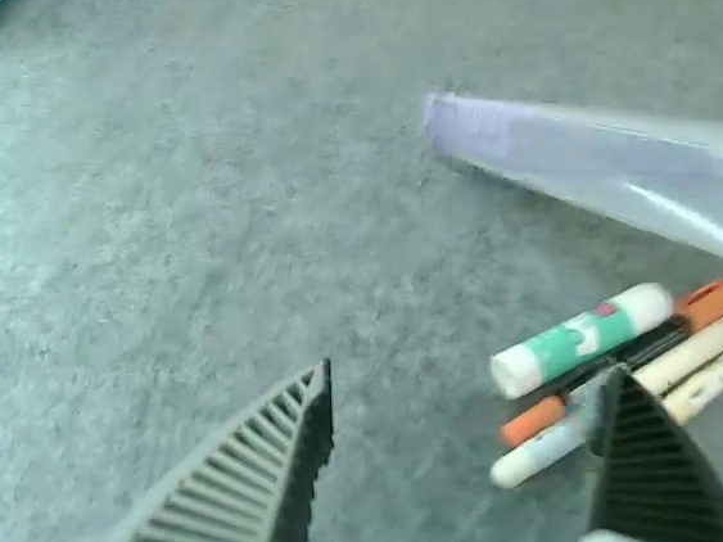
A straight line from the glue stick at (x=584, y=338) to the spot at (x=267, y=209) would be 16.1 cm long.
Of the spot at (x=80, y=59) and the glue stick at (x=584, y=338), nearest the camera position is the glue stick at (x=584, y=338).
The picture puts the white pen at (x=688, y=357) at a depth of 23.9 cm.
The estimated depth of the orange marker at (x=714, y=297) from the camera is 25.6 cm.
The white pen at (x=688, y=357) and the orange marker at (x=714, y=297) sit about 3.7 cm from each other.
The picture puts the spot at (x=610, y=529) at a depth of 8.0 cm.
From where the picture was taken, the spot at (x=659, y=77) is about 34.9 cm away.
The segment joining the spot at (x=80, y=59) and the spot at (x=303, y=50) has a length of 13.3 cm.
